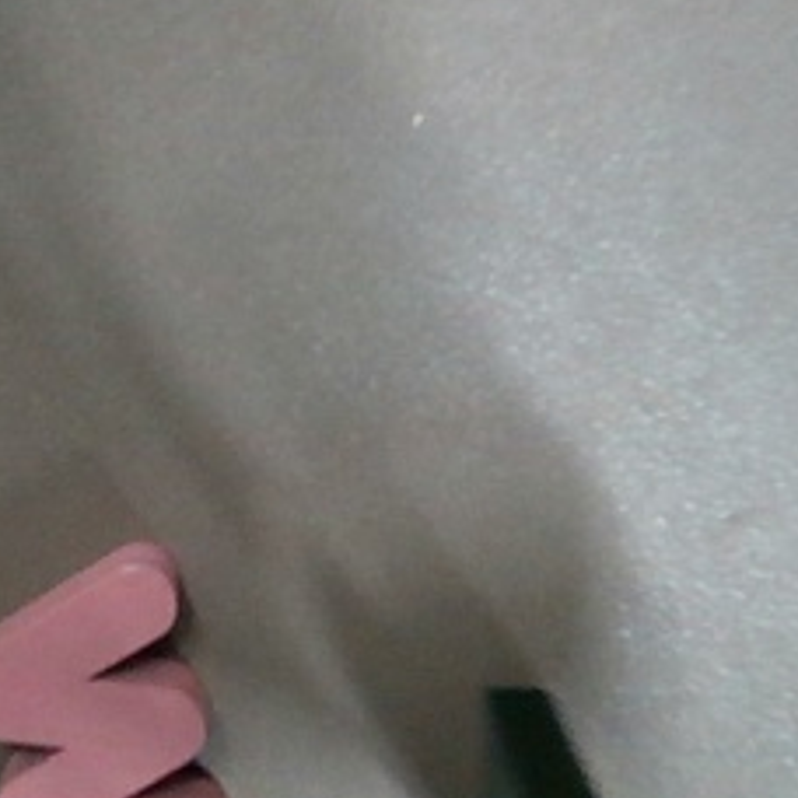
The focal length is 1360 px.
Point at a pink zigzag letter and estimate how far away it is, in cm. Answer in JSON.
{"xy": [106, 796], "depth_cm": 14.0}
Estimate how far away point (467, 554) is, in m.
0.146
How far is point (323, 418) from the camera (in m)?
0.143
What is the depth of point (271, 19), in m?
0.137
